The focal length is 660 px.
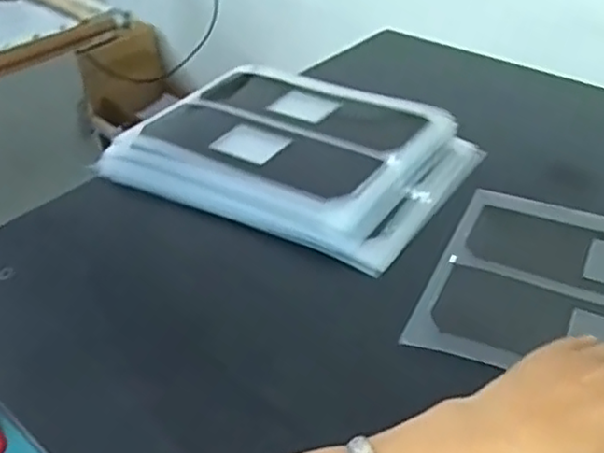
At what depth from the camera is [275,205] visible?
1.886ft

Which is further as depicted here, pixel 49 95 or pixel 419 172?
pixel 49 95

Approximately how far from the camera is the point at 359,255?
1.778ft

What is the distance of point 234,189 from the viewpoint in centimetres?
59.1

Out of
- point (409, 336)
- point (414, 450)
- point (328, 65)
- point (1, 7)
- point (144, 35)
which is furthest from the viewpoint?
point (144, 35)

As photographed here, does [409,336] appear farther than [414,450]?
Yes

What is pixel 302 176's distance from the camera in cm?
64.5

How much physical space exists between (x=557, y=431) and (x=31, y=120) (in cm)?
126.4

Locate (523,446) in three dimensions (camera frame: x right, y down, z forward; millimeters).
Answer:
(117, 116, 347)

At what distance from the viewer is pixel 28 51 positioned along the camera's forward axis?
1.145 m

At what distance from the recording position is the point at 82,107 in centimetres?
148.4

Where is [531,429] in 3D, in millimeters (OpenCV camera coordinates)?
(122, 107, 349)

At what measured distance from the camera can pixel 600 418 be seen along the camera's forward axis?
1.166ft

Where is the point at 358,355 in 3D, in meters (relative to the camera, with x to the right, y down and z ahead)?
(0.048, 0.110, 0.565)

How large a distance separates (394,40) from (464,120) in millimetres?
176

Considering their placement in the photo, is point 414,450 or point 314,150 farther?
point 314,150

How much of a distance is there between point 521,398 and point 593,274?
20.0cm

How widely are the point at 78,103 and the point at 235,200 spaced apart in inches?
39.66

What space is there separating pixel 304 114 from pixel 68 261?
272 mm

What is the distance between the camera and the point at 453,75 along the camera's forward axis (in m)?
0.964

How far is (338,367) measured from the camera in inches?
22.02

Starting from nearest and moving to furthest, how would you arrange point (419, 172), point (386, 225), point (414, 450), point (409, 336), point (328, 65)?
1. point (414, 450)
2. point (409, 336)
3. point (386, 225)
4. point (419, 172)
5. point (328, 65)

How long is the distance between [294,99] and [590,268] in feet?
1.112
